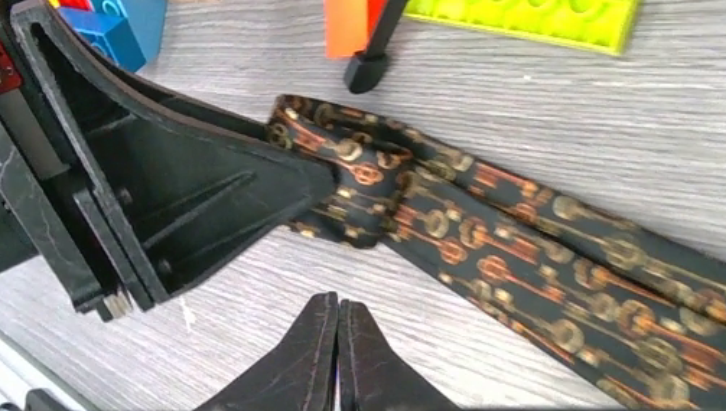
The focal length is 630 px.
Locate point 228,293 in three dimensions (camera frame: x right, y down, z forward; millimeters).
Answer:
(-76, 50, 347)

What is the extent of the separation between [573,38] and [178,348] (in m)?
0.284

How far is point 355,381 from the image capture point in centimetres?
9.2

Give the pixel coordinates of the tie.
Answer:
(598,287)

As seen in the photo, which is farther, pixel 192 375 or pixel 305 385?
pixel 192 375

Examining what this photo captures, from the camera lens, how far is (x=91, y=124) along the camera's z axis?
0.188m

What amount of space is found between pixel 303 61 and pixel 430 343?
0.497 feet

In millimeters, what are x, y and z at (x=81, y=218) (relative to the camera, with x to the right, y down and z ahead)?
(-89, 4, 194)

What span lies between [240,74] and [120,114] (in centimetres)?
16.0

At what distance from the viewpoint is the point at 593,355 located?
21.0 cm

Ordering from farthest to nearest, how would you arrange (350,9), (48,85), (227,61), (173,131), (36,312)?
(36,312) → (227,61) → (350,9) → (173,131) → (48,85)

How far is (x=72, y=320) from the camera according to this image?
0.465 metres

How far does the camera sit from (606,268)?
210 millimetres

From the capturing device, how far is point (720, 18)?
7.83 inches

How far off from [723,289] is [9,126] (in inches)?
8.49

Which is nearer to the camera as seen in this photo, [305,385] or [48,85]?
[305,385]

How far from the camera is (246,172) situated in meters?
0.223

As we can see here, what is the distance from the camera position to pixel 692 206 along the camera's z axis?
0.661 ft
